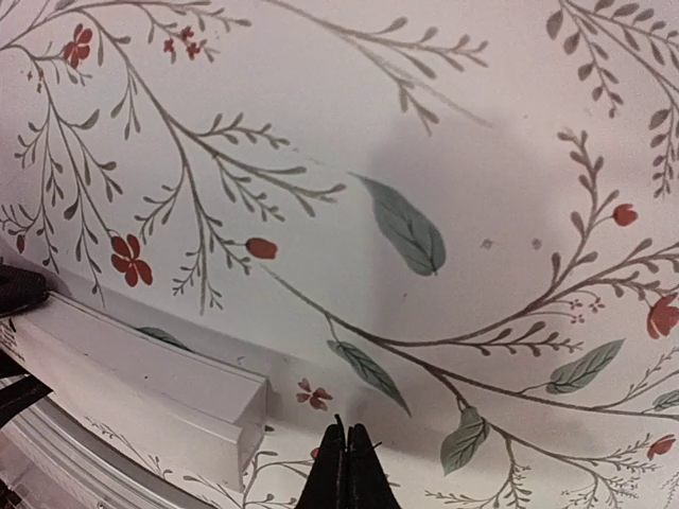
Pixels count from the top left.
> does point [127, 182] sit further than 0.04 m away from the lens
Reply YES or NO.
YES
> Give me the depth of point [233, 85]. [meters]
0.076 m
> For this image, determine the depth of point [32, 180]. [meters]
0.103 m
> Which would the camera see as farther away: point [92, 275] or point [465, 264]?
point [92, 275]
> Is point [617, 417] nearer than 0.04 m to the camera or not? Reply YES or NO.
NO
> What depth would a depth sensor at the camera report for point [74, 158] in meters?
0.094 m
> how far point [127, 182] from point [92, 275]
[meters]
0.041 m
